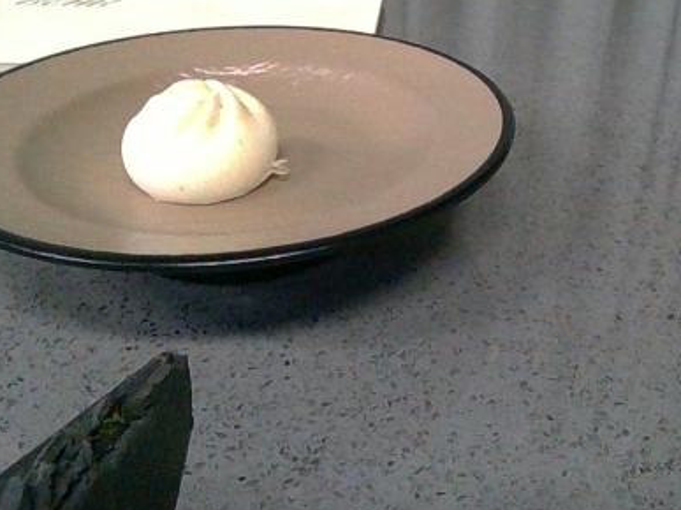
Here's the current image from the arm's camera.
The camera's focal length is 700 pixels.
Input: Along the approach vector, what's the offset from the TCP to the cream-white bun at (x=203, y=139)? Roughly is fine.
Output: Roughly 6 inches.
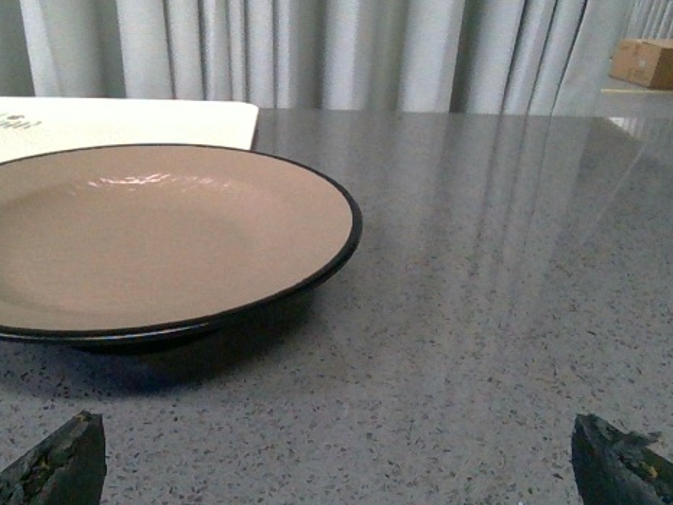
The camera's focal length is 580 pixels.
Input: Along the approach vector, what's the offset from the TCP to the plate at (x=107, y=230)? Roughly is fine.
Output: Roughly 9 inches.
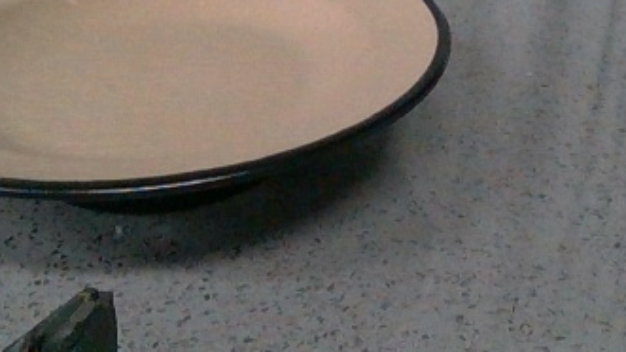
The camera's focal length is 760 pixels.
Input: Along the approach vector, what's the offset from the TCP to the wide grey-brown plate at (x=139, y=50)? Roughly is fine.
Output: Roughly 9 inches.
